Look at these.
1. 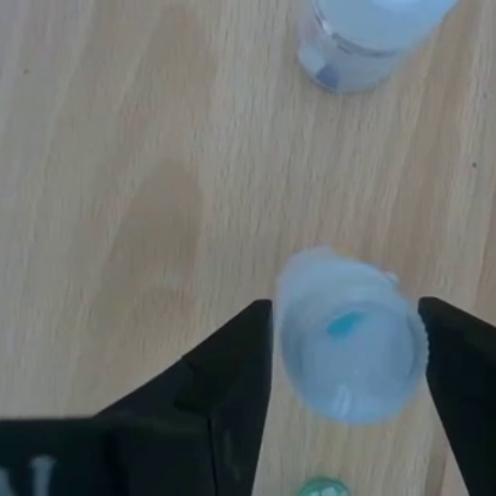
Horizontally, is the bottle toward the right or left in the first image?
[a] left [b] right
b
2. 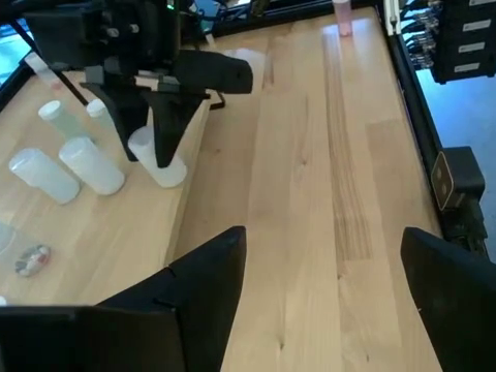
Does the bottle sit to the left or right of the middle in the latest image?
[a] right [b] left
b
